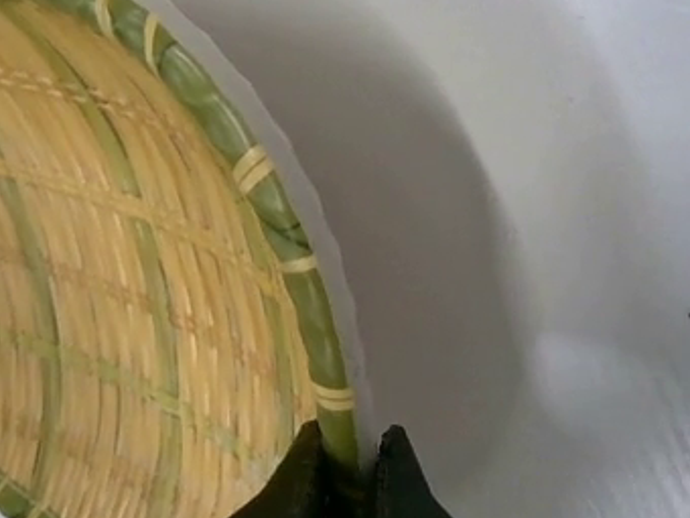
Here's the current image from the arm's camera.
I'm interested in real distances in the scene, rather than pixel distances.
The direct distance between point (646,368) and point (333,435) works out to 5.9 centimeters.
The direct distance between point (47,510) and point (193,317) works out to 8.7 centimeters.
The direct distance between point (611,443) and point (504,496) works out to 3.2 centimeters.
